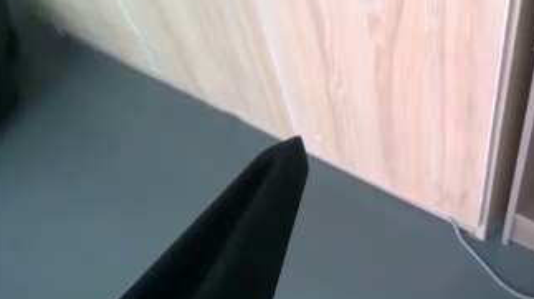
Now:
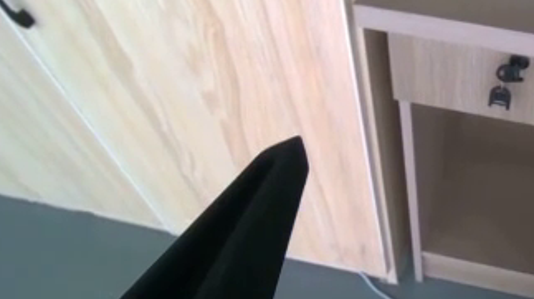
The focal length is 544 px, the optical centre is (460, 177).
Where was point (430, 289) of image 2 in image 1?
[513, 253]
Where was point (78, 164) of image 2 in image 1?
[244, 66]
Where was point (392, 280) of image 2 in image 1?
[480, 235]
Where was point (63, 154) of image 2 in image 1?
[235, 55]
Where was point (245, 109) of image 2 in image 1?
[400, 37]
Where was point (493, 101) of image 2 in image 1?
out of view
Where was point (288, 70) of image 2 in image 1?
[449, 5]
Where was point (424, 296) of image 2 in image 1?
[506, 258]
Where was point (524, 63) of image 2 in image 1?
out of view
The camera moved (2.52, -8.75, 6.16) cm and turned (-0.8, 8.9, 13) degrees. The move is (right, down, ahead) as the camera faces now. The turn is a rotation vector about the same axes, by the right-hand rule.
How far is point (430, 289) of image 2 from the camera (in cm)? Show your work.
Same point in image 1: (513, 253)
Lens distortion: small
Corrected for the turn = (513, 253) rotated by (0.8, -8.9, -13) degrees = (444, 241)
Parallax in y = 241 - 289 = -48 px
Pixels from centre = 241 - 177 = 64 px
Depth = (focal length * move down - pixels from centre * move ahead) / parallax = (544 * (-8.75) - 64 * 6.16) / (-48) = (-4760 - 394.24) / (-48) = -5154.24 / (-48) = 107.4 cm
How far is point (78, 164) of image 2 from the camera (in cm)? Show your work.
Same point in image 1: (244, 66)
Lens distortion: small
Corrected for the turn = (244, 66) rotated by (0.8, -8.9, -13) degrees = (116, 115)
Parallax in y = 115 - 164 = -49 px
Pixels from centre = 115 - 177 = -62 px
Depth = (focal length * move down - pixels from centre * move ahead) / parallax = (544 * (-8.75) - (-62) * 6.16) / (-49) = (-4760 - (-381.92)) / (-49) = -4378.08 / (-49) = 89.3 cm
